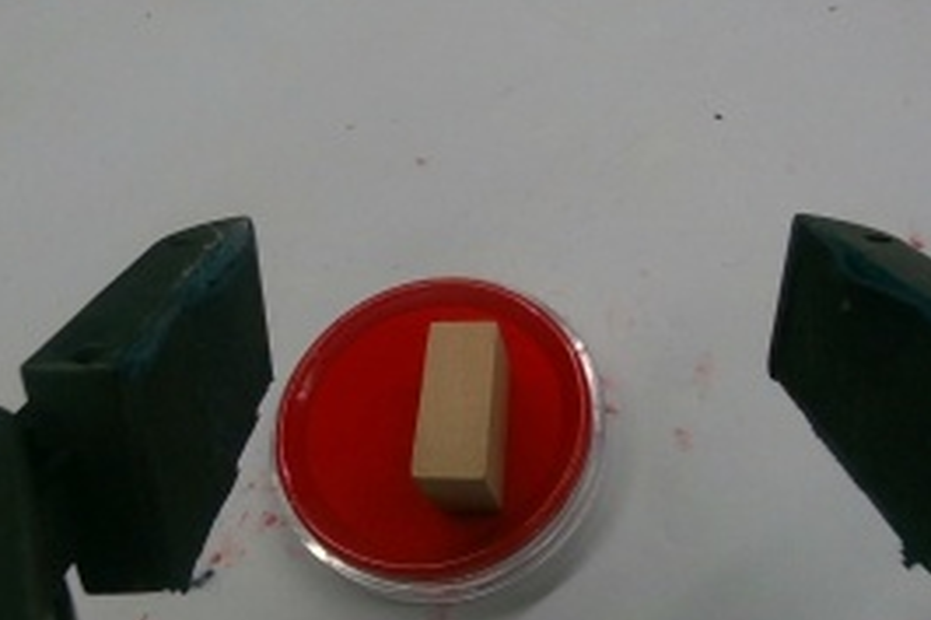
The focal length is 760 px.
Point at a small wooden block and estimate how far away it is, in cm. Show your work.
Position in the image: (463, 376)
Endpoints: (456, 510), (466, 324)
Size in the image = √((466 − 456)² + (510 − 324)²) = 186 px
Real size ≈ 3.9 cm
Distance from the camera = focal length × real size ÷ size in the image = 760 × 3.9 ÷ 186 = 15.9 cm
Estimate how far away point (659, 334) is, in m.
0.19
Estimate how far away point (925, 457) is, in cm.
8.3
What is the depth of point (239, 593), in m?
0.18
